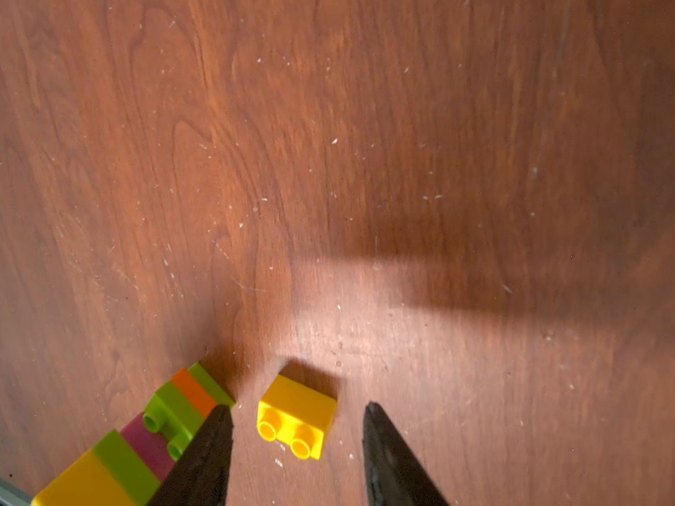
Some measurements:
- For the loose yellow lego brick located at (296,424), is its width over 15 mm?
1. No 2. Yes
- 2.
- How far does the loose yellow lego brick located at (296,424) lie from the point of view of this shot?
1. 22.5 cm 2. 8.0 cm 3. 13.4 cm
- 3.
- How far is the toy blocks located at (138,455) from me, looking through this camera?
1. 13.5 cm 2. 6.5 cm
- 1.
